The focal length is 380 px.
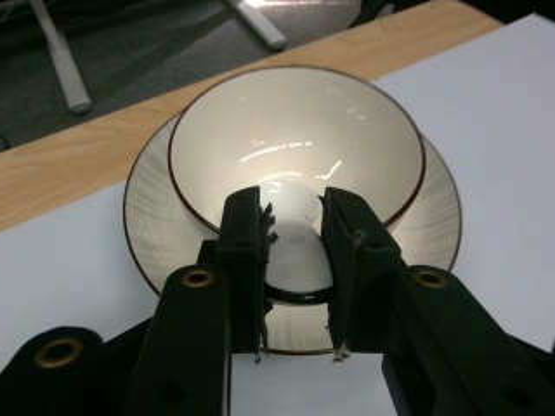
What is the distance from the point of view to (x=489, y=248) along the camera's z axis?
22.6 cm

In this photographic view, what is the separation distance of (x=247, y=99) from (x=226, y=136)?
0.075 feet

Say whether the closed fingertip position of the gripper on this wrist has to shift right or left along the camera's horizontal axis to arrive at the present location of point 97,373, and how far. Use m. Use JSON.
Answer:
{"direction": "left", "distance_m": 0.031}

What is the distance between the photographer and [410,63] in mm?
362

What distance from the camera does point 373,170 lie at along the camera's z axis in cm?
19.6

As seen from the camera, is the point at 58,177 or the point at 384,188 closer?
the point at 384,188

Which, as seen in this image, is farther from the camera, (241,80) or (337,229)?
(241,80)

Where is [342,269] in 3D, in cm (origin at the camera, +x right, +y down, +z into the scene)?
(1.5, 1.4, 8.7)

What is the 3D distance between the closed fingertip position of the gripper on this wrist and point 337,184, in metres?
0.112

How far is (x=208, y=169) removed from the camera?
192 millimetres

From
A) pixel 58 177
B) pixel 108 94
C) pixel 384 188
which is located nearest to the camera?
pixel 384 188

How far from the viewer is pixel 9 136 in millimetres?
1133

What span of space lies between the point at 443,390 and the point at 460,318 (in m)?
0.013

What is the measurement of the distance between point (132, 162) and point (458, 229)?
0.741 feet

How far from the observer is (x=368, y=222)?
89mm

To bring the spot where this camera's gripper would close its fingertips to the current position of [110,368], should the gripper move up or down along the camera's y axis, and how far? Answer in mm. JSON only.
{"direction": "down", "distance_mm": 25}

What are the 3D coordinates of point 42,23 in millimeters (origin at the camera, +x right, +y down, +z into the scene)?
(-816, -642, 1254)

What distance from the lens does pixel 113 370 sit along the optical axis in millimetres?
62

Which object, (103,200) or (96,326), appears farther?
(103,200)

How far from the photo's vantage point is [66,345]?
0.058 m

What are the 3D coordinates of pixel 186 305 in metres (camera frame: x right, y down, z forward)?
(-0.016, 0.017, 0.064)

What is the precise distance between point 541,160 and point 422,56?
0.518 feet

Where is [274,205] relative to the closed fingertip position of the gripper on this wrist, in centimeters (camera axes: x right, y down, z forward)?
(-0.5, -0.3, 0.4)

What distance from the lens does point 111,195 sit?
239 millimetres

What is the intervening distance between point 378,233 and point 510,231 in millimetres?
190

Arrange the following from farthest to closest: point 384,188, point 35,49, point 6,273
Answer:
point 35,49 → point 6,273 → point 384,188
